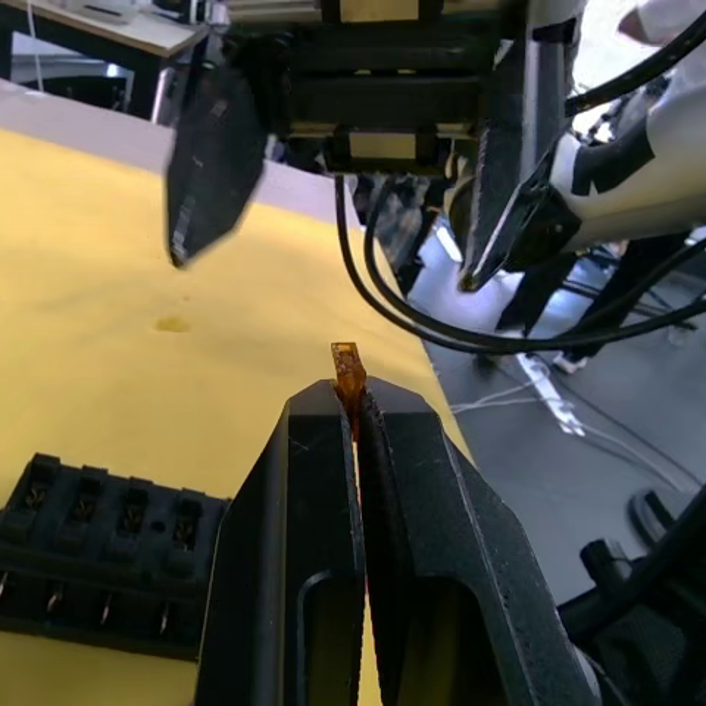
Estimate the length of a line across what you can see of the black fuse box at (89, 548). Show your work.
True size ≈ 4.9 cm
Edge pixels: (72, 640), (105, 471)
Size in pixels = √((105 - 72)² + (640 - 471)²) = 172 px
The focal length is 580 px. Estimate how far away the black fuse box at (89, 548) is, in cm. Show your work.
Depth = focal length · true size / size in pixels = 580 · 4.9 / 172 = 16.5 cm
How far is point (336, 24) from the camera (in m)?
0.14
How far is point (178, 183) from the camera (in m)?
0.14
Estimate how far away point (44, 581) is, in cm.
16.5
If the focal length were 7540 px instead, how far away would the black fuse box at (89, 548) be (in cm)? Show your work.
Depth = focal length · true size / size in pixels = 7540 · 4.9 / 172 = 214.8 cm
